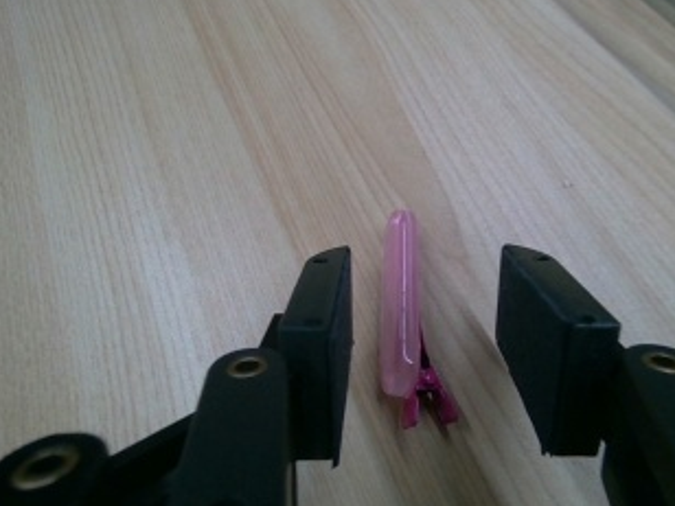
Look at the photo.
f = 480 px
Q: What is the distance between the spot at pixel column 242, row 244 and the pink clip located at column 404, row 318, measured point to point?
A: A string stretched from the spot at pixel column 242, row 244 to the pink clip located at column 404, row 318 would measure 5.1 cm.
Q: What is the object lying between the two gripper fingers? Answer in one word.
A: Clip
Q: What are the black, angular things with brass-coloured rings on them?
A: Robot gripper fingers
Q: Along the viewing direction, how far away is the pink clip located at column 404, row 318?
A: The z-distance from the camera to the pink clip located at column 404, row 318 is 11.1 cm.
Q: is the spot at pixel column 485, row 36 further away than 10 cm from cam
A: Yes
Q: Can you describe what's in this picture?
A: Two black gripper fingers are positioned on either side of a small pink clip lying on a light wood-grain surface.
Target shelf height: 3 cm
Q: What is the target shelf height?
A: The target shelf height is 3 cm.
